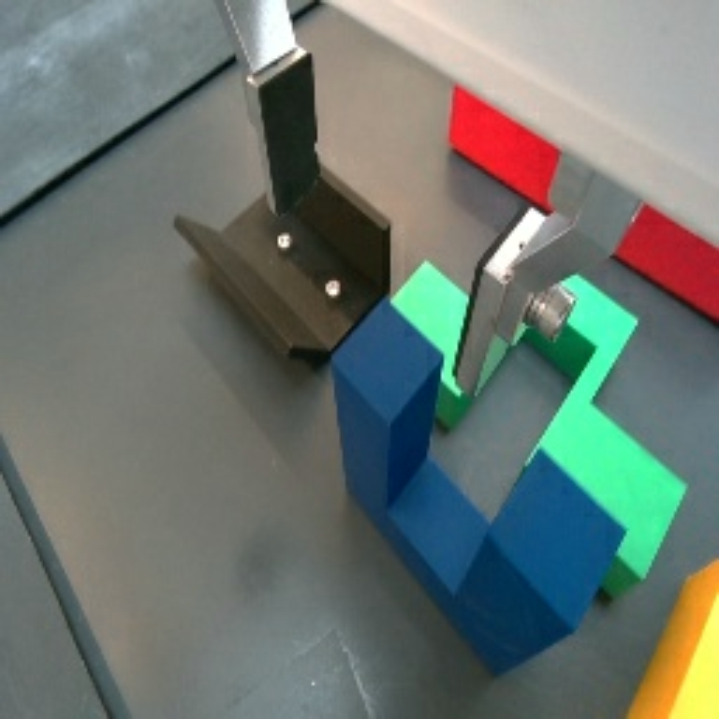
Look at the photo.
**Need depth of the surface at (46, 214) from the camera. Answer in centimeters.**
About 35.9 centimeters.

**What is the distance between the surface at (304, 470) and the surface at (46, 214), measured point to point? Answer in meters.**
About 0.285 meters apart.

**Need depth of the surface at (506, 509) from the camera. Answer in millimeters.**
It's about 136 millimeters away.

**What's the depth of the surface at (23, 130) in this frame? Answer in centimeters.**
It's 35.9 centimeters away.

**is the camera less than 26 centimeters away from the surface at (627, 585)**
Yes

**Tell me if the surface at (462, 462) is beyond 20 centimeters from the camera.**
Yes

